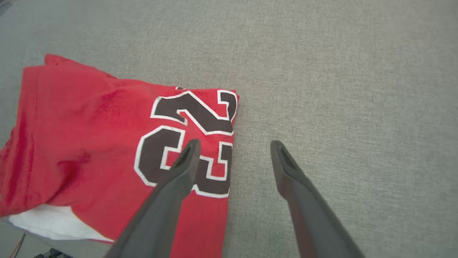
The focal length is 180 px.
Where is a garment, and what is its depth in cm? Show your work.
Pixel: (105, 128)
Edges: (104, 240), (129, 79)
Apparent size = √((129 − 104)² + (240 − 79)²) = 163 px
True size ≈ 14.3 cm
Distance = focal length × true size / apparent size = 180 × 14.3 / 163 = 15.8 cm
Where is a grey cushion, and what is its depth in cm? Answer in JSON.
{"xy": [339, 67], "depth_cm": 17.2}
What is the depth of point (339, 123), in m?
0.16
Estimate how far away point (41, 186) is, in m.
0.15
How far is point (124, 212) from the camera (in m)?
0.14
